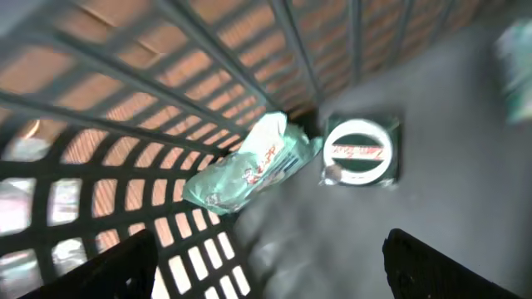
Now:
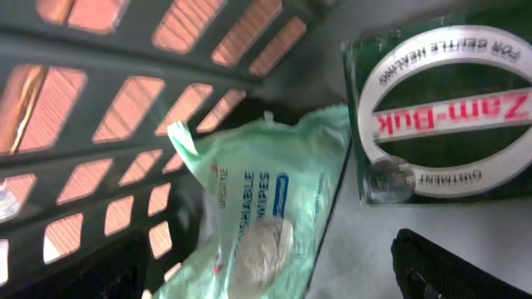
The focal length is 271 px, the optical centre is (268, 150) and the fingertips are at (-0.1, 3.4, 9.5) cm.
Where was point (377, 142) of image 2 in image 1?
[331, 157]
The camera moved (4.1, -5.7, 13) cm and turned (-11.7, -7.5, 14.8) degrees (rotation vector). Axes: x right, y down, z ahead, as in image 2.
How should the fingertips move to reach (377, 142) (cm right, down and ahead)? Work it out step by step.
Same point in image 1: (331, 157)
Lens distortion: small
Corrected for the turn = (331, 157) rotated by (11.7, 7.5, -14.8) degrees = (364, 78)
Parallax in y = 78 - 142 = -64 px
Pixels from centre = 78 - 150 = -72 px
Depth = (focal length * move down - pixels from centre * move ahead) / parallax = (271 * (-5.7) - (-72) * 13) / (-64) = (-1544.7 - (-936)) / (-64) = -608.7 / (-64) = 9.5 cm
Right of the camera = (x - centre x) * depth / focal length = (377 - 268) * 9.5 / 271 = 3.8 cm
Down from the camera = (y - centre y) * depth / focal length = (142 - 150) * 9.5 / 271 = -0.3 cm
From the fingertips = (right, down, depth) - fingertips = (3.8, -0.3, 9.5) - (-0.1, 3.4, 9.5) = (3.9, -3.7, 0.0) cm
Would closing now pinch that exact spot? no
